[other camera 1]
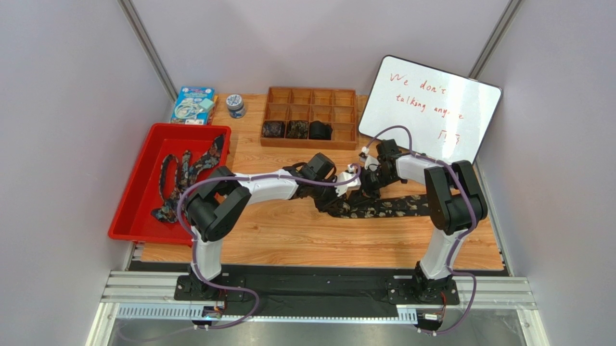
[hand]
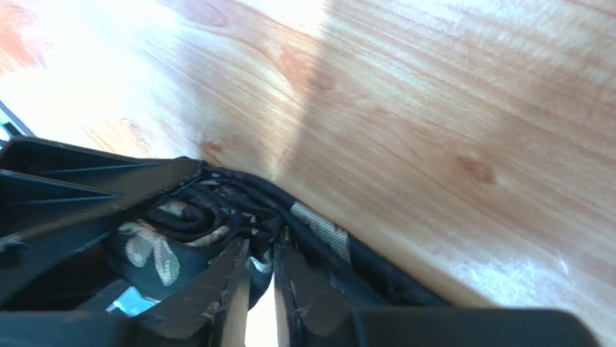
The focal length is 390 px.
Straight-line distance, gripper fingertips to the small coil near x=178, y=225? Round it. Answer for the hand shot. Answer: ~3 centimetres.
